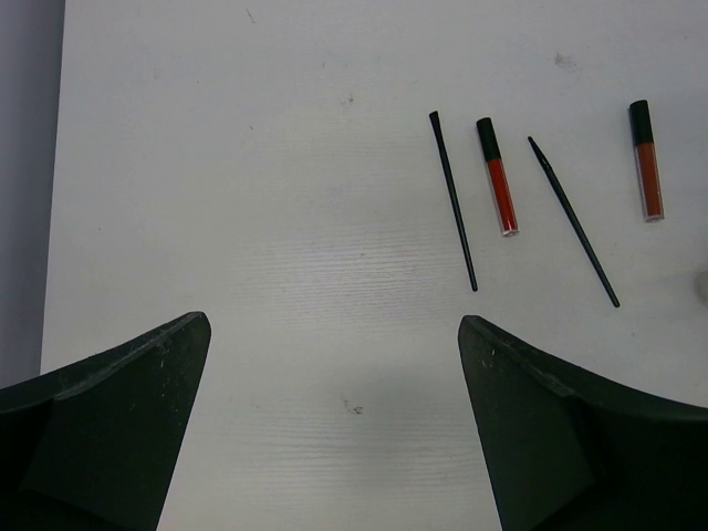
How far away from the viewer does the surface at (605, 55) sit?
About 14.9 inches.
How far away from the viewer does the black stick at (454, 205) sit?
About 14.6 inches.
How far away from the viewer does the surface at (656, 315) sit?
About 13.6 inches.
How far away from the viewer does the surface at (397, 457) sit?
About 13.7 inches.
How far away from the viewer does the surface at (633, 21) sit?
About 15.0 inches.
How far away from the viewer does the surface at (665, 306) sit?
About 13.6 inches.
